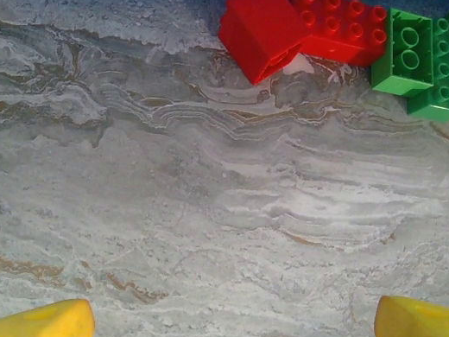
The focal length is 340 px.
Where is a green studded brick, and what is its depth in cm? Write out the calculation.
Location: (402, 73)
Edge pixels: (397, 94), (417, 15)
Size in the image = sqrt((417 - 397)^2 + (94 - 15)^2) = 81 px
Actual size ≈ 5.2 cm
Distance from the camera = focal length * actual size / size in the image = 340 * 5.2 / 81 = 21.8 cm
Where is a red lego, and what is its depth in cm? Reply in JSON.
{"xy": [347, 29], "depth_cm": 20.5}
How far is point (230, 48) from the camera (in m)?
0.206
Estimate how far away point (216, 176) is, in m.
0.196
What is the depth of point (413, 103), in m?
0.228
